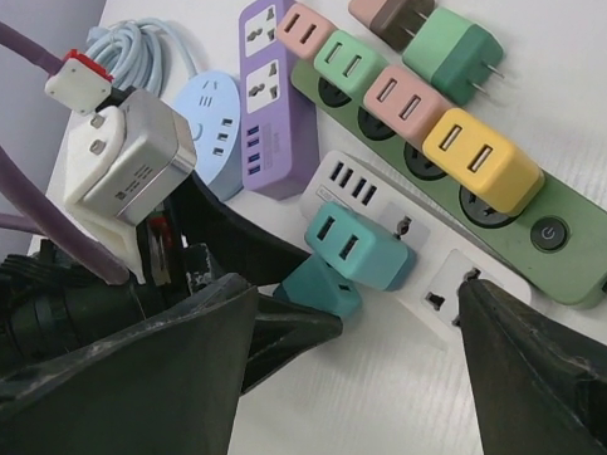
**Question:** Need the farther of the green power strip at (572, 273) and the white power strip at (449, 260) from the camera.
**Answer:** The white power strip.

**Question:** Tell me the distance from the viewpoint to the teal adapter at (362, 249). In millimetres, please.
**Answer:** 230 mm.

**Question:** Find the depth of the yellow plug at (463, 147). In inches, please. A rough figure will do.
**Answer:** 8 in.

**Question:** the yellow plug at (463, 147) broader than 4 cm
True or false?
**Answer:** False.

